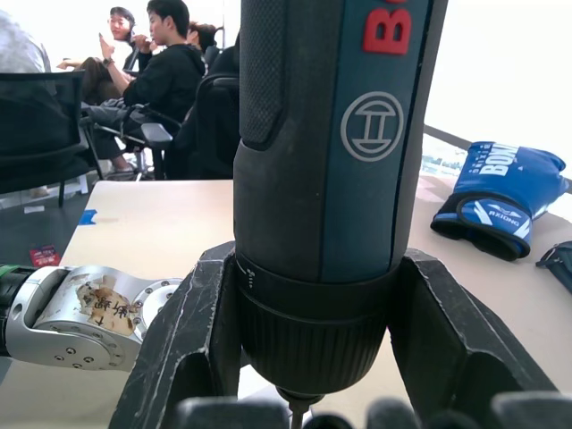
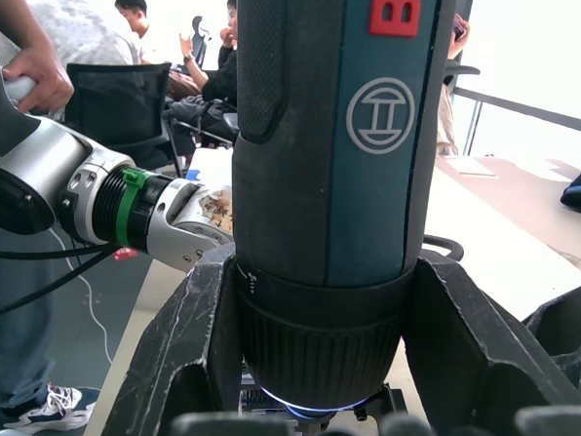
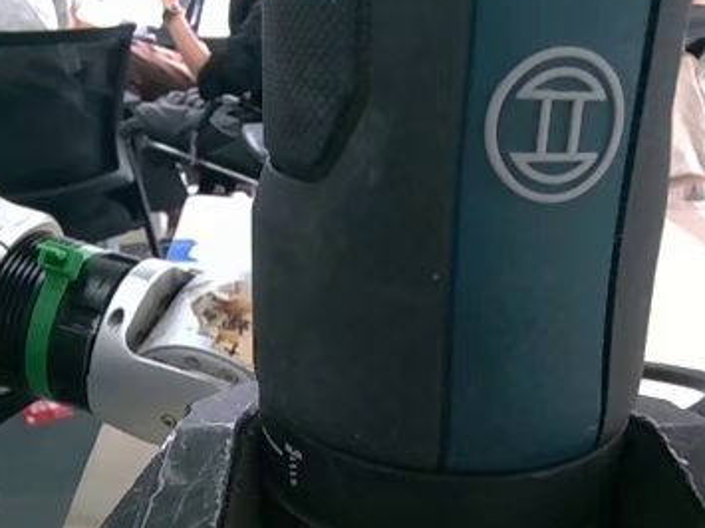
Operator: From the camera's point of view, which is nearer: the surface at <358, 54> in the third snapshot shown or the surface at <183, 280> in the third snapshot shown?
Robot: the surface at <358, 54> in the third snapshot shown
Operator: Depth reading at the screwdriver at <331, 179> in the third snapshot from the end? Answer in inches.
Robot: ~2.4 inches
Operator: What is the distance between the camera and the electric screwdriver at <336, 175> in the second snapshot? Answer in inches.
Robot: ~2.4 inches
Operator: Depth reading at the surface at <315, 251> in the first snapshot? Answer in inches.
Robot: ~2.6 inches
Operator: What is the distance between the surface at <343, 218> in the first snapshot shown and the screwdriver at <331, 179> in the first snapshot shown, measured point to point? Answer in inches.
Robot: ~0.3 inches
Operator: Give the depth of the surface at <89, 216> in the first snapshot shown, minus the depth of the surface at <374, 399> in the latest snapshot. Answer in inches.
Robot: 16.1 inches
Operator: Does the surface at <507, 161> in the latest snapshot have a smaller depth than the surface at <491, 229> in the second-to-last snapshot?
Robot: yes
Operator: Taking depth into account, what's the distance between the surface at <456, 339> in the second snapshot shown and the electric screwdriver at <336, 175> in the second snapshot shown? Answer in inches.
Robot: ~1.3 inches
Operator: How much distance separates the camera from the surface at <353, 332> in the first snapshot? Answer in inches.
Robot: ~2.9 inches
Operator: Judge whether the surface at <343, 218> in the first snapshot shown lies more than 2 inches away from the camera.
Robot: yes
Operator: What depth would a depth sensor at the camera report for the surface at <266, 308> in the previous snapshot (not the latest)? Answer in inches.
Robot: ~2.9 inches
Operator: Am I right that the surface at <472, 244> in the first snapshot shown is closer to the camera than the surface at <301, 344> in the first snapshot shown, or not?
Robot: no
